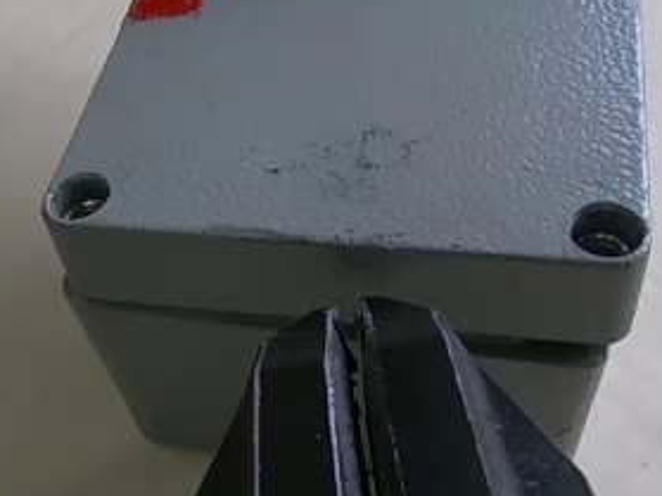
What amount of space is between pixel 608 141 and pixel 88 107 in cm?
6.3

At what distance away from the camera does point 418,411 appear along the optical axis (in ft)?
0.256

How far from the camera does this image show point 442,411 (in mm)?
78

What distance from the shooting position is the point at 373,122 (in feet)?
0.368

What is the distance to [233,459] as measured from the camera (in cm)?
7.6

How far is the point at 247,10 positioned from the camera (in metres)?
0.127

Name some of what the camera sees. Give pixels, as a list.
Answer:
- box [181, 376]

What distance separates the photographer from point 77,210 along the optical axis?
0.113 metres

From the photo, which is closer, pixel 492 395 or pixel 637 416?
pixel 492 395

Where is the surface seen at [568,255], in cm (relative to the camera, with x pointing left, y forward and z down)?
(-2.4, 9.7, 0.1)

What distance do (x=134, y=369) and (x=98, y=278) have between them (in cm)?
2.3

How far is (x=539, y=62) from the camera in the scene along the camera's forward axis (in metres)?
0.115

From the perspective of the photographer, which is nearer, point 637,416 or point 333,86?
point 333,86

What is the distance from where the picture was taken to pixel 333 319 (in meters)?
0.101

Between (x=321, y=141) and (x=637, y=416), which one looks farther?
(x=637, y=416)

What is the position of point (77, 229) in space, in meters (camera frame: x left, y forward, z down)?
(0.029, 0.107, -0.002)

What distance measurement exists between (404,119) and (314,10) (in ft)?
0.078
